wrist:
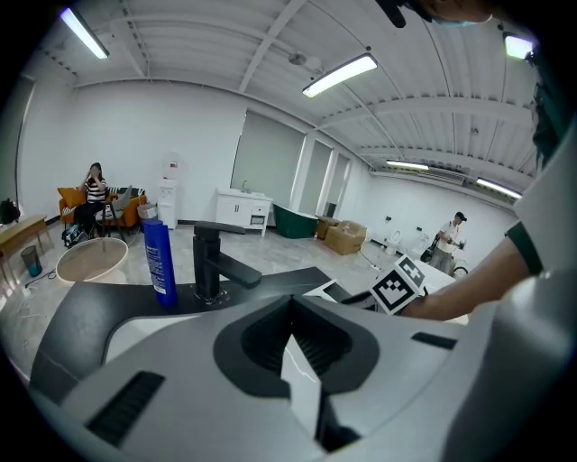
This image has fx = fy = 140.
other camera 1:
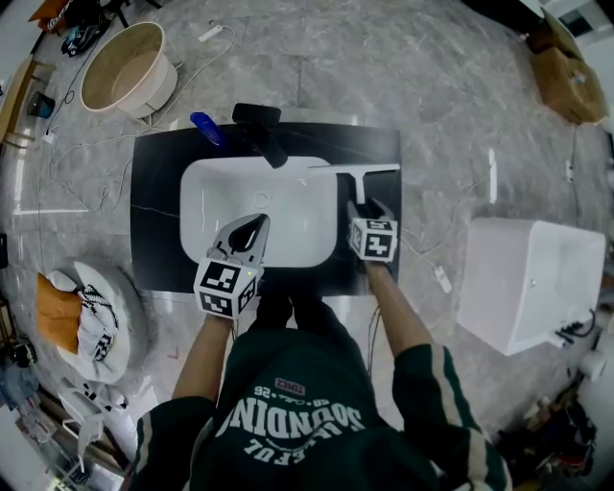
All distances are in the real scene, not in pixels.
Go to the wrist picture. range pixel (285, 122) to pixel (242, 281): 3.4 meters
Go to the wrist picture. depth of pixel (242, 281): 0.2 meters
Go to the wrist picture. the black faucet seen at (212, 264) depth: 0.2 meters
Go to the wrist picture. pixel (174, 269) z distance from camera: 1.2 meters
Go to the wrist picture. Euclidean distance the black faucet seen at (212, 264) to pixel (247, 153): 2.8 meters
